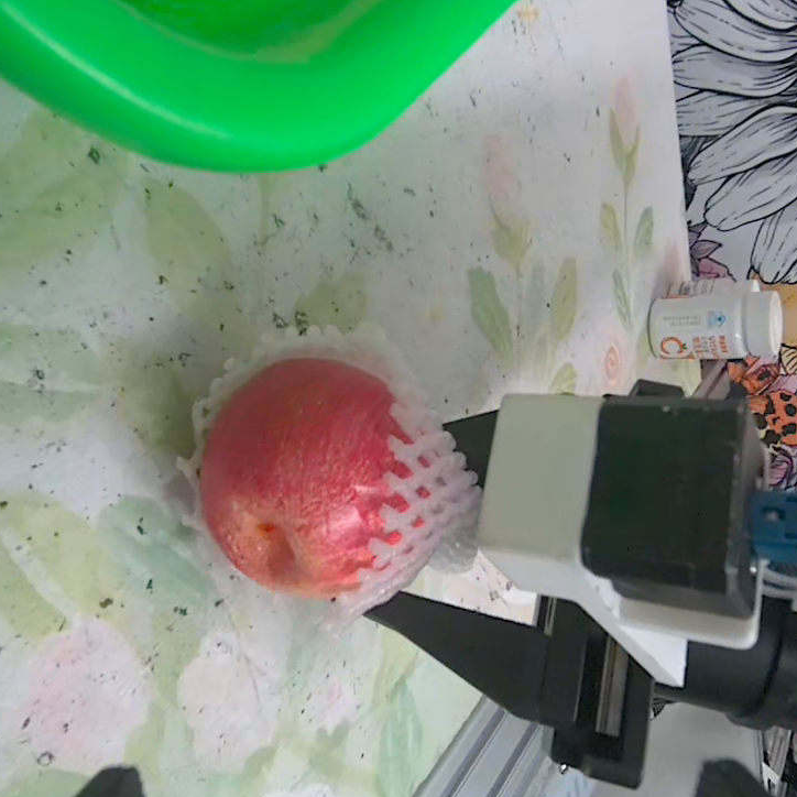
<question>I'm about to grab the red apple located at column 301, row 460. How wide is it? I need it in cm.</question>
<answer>The red apple located at column 301, row 460: about 4.9 cm.</answer>
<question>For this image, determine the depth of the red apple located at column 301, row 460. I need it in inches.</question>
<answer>7.0 in from the camera.</answer>
